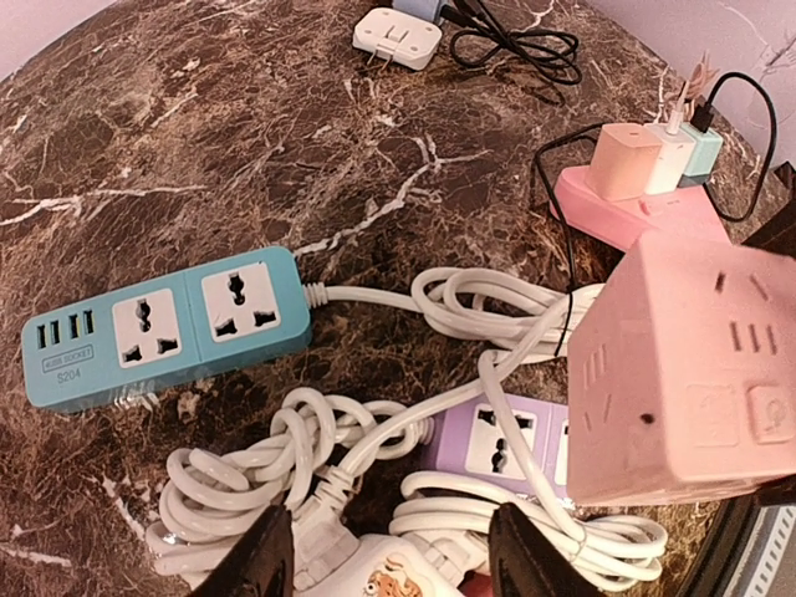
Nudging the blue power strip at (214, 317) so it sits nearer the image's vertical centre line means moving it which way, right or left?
right
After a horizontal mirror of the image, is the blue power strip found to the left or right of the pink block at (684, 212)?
right
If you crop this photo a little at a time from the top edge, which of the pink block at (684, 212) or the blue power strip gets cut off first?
the pink block
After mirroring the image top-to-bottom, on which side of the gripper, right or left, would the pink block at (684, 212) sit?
right
